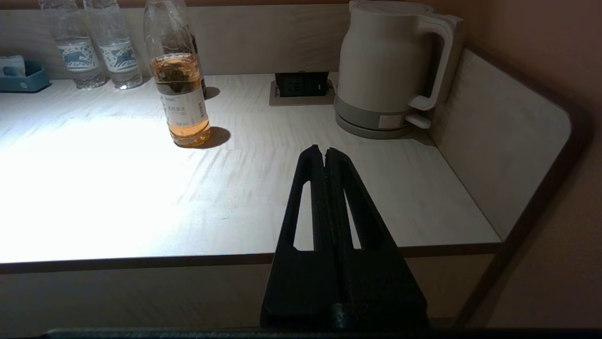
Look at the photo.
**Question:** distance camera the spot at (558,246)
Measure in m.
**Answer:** 0.290 meters

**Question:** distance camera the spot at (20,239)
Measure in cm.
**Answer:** 33.9 centimeters

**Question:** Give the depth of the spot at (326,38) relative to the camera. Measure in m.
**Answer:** 0.690 meters

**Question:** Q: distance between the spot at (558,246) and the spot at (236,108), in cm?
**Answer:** 51.7 centimeters

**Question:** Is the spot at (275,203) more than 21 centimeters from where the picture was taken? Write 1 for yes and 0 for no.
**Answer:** 1

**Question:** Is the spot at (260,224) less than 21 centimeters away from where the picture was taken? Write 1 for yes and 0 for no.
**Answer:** 0

